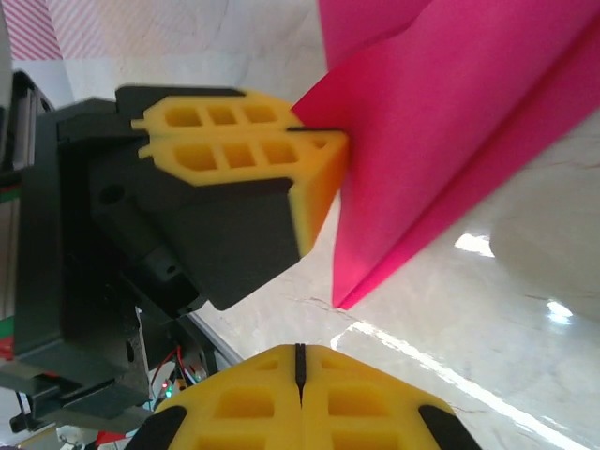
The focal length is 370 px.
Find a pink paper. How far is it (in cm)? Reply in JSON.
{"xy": [438, 102], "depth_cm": 8.5}
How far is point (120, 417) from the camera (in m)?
0.097
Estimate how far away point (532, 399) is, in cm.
10.1
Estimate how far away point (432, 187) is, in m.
0.096
